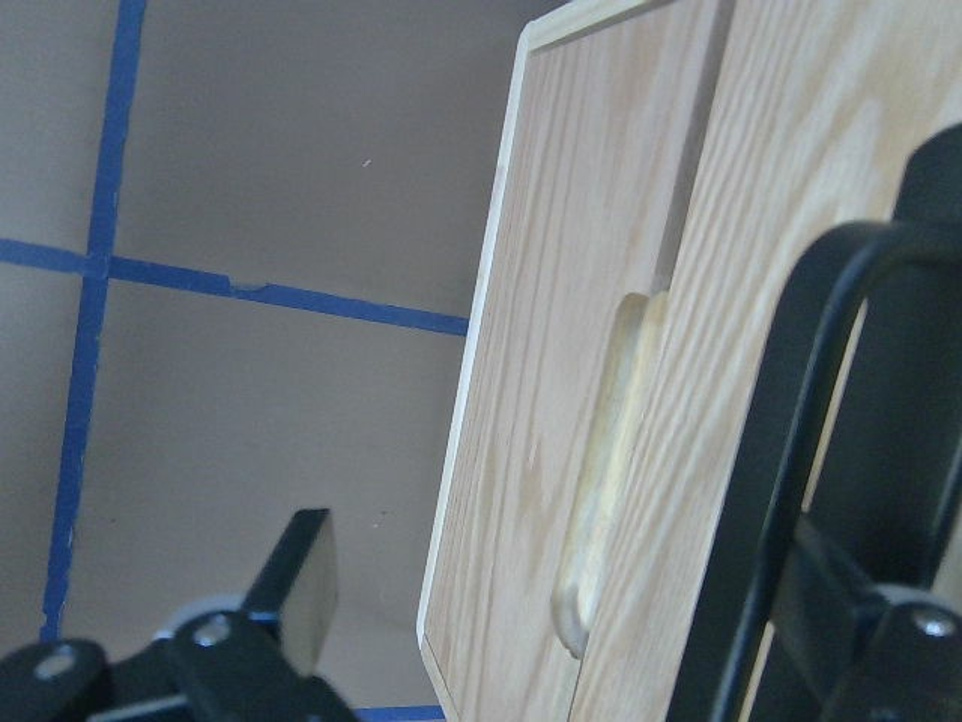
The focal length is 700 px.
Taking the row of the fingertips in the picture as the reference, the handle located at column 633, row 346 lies above it.
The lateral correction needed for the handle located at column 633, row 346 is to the right.
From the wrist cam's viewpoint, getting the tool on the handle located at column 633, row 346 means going up.
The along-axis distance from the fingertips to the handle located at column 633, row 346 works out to 7cm.
